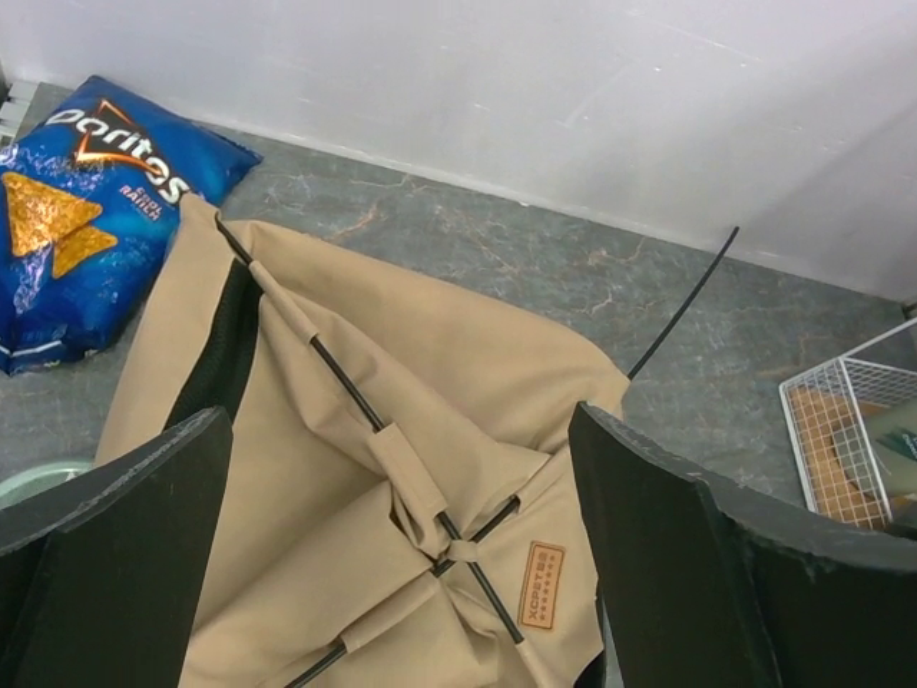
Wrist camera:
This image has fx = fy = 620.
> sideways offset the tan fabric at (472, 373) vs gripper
Around 0.057 meters to the right.
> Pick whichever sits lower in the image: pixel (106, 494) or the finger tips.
Pixel (106, 494) is lower in the image.
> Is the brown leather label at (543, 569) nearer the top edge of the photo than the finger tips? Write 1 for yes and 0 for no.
0.
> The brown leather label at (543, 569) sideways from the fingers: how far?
It comes to 0.110 meters to the right.
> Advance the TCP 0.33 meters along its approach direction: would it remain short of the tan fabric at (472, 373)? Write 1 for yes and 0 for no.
0
